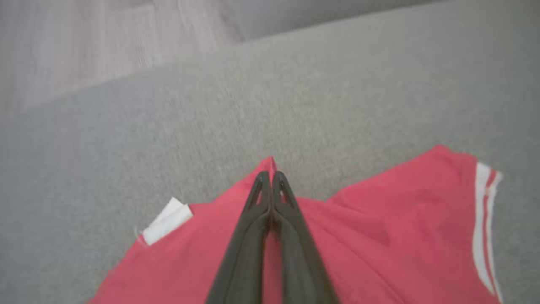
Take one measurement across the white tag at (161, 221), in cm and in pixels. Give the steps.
Physical size: about 3.9 cm
Edge pixels: (142, 236), (186, 203)
Size in pixels = sqrt((186 - 142)^2 + (236 - 203)^2) = 55 px
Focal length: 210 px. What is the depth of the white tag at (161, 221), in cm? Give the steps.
Depth = focal length * physical size / size in pixels = 210 * 3.9 / 55 = 14.9 cm
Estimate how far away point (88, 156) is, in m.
0.177
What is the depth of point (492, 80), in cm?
20.1
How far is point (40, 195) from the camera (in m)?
0.166
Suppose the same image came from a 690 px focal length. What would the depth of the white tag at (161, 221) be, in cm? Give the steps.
Depth = focal length * physical size / size in pixels = 690 * 3.9 / 55 = 48.9 cm
